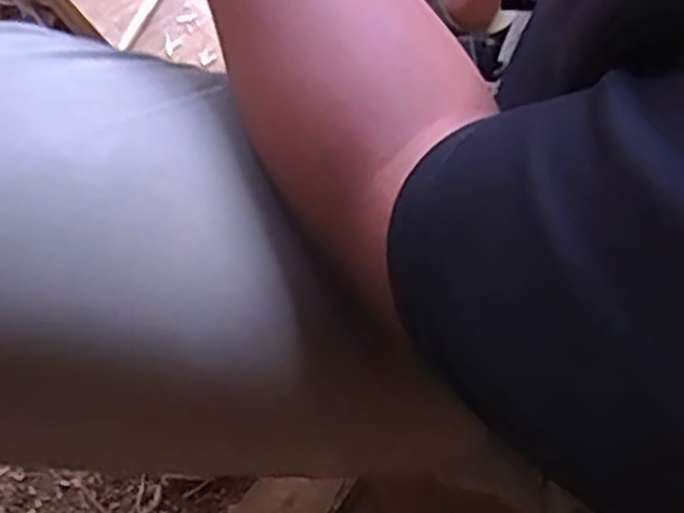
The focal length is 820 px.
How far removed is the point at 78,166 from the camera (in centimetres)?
27.1

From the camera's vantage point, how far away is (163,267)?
27.9cm

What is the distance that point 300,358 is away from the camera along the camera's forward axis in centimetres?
29.6

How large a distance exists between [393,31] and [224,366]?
0.131 metres

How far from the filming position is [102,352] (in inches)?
10.61

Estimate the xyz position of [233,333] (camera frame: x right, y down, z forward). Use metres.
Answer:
(-0.039, 0.028, 0.288)

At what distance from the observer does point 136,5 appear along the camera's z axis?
0.695m

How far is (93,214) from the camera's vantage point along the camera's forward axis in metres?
0.270

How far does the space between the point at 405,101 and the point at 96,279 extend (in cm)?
12.0

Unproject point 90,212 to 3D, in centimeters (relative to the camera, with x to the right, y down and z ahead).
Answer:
(-8.4, -1.4, 27.0)

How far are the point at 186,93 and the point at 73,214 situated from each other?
84 mm

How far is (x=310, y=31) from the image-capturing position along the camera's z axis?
30.4 cm

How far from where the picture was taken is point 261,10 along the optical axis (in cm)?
31.0

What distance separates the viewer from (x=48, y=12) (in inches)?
29.32

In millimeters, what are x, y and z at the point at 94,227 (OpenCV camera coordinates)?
(-83, -9, 270)
